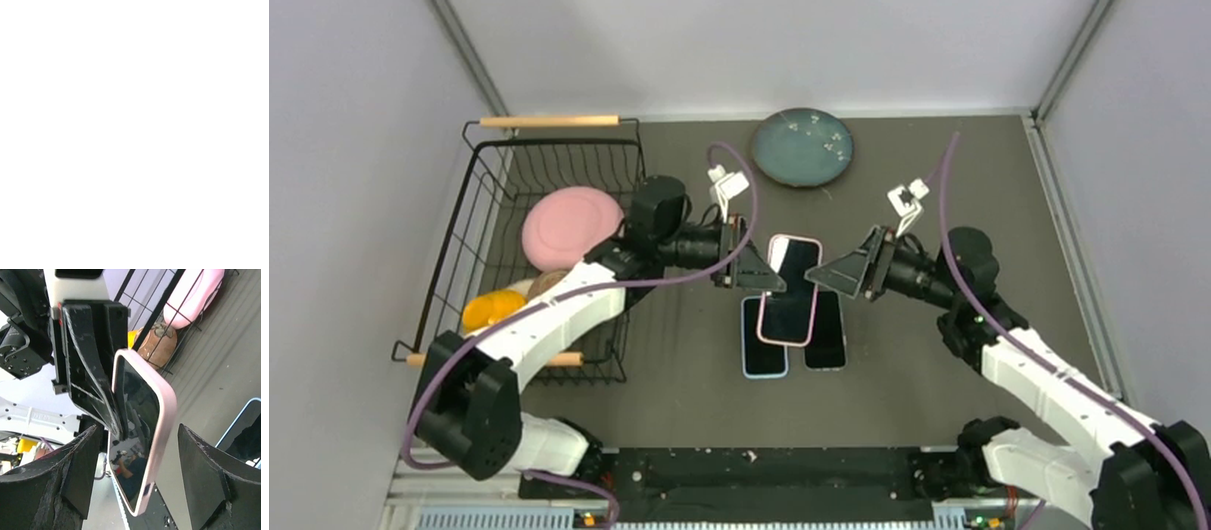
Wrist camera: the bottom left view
If you measured from the camera, would the phone located at (139,416) or the spot at pixel (33,309) be closer?
the phone located at (139,416)
If you measured from the camera, would the spot at pixel (150,462) or the spot at pixel (74,445) be closer?
the spot at pixel (74,445)
If you measured from the camera, would the spot at pixel (199,323) or the spot at pixel (30,467) be closer?
the spot at pixel (30,467)
If you measured from the camera, would the spot at pixel (151,479) or the spot at pixel (3,442) be closer?
the spot at pixel (151,479)
Checking: how far is the spot at pixel (151,479) from the phone located at (139,416) (m)? No need to be exact.
0.05 m
